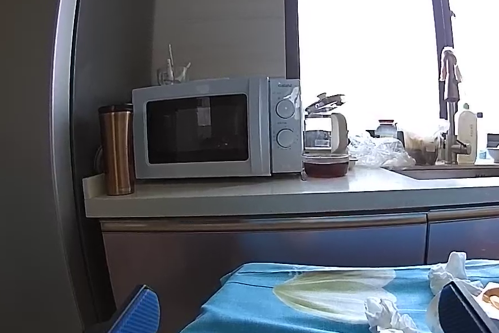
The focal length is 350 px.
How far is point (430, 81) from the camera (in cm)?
135.3
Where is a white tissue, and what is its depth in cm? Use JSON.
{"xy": [395, 332], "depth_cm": 28.3}
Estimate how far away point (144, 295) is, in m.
0.099
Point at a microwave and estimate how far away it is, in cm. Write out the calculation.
Position in the image: (213, 128)
Endpoints: (216, 78), (219, 176)
Size in pixels = √((219 - 216)² + (176 - 78)²) = 98 px
Actual size ≈ 24.4 cm
Depth = focal length · actual size / size in pixels = 350 · 24.4 / 98 = 87.1 cm
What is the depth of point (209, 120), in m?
0.836
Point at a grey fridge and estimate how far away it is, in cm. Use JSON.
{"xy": [21, 23], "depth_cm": 49.9}
